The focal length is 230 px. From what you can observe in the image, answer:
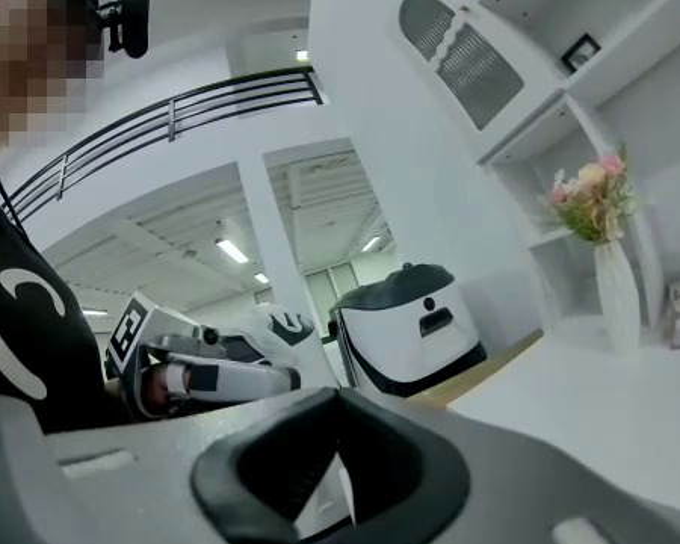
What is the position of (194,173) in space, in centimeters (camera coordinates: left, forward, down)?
(120.9, 162.4, -82.9)

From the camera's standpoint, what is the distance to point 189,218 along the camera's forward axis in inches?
100.81

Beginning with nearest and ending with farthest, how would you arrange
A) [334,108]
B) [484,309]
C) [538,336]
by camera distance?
[538,336] < [484,309] < [334,108]

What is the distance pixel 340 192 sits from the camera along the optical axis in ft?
10.918

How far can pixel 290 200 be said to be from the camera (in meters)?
2.978

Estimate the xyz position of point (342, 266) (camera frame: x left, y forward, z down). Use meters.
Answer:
(-0.042, 4.170, -0.097)

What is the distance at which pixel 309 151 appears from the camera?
77.91 inches

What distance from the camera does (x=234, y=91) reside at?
2.093 m

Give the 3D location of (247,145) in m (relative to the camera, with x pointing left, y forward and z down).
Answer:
(0.799, 1.749, -1.094)

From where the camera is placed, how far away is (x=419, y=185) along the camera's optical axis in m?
1.310

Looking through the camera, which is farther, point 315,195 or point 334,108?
point 315,195

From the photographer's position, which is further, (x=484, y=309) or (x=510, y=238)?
(x=484, y=309)

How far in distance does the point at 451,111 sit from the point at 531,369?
0.738m

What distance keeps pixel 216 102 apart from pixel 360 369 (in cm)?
299.2

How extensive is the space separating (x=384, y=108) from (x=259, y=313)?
152.1 centimetres

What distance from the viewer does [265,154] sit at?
179.6cm

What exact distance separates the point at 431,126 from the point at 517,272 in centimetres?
84.1

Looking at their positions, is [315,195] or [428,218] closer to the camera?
[428,218]

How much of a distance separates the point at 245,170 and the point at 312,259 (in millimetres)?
2354

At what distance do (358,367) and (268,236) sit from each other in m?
1.154

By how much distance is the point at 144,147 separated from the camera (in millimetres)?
1823

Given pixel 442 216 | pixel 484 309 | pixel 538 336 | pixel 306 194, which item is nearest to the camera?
pixel 538 336

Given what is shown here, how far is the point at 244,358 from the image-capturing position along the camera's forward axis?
0.699 metres
